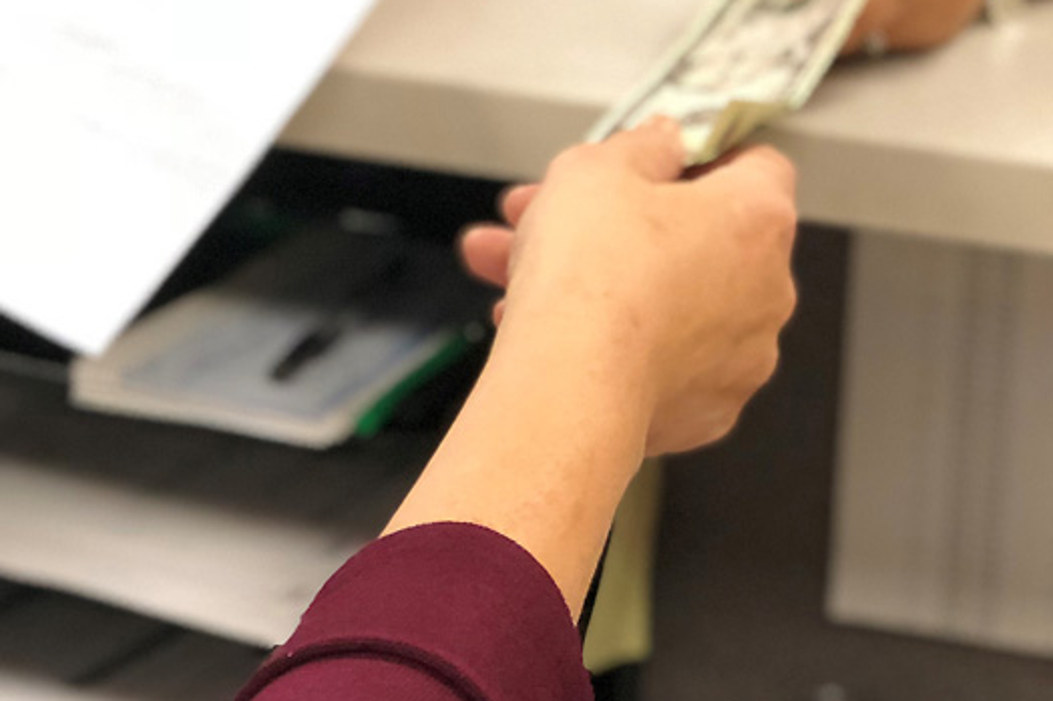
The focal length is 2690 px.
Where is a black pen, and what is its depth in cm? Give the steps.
Location: (336, 322)
Edge pixels: (274, 380), (404, 256)
Span in the image = √((404 − 274)² + (380 − 256)²) = 180 px
Actual span ≈ 6.7 cm
Distance from the camera = focal length × actual span ÷ span in the image = 2690 × 6.7 ÷ 180 = 100.1 cm
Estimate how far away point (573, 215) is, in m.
0.749
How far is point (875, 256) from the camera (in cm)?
112.9
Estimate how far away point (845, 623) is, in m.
1.195
